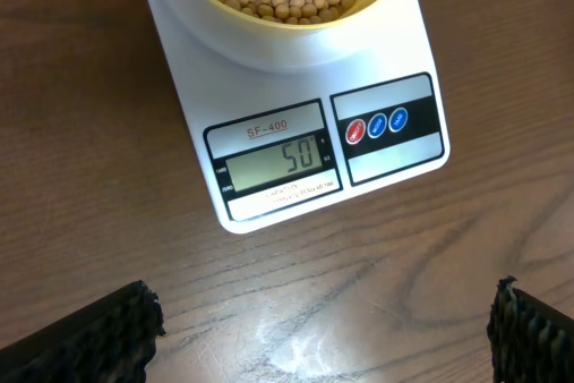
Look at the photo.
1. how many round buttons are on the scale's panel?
There are three round buttons.
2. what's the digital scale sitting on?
a brown wood-grain surface
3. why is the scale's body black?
The scale's body is white, not black.
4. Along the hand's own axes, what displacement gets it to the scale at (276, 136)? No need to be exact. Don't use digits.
left twenty-eight millimetres, up three millimetres, forward one hundred twenty-four millimetres
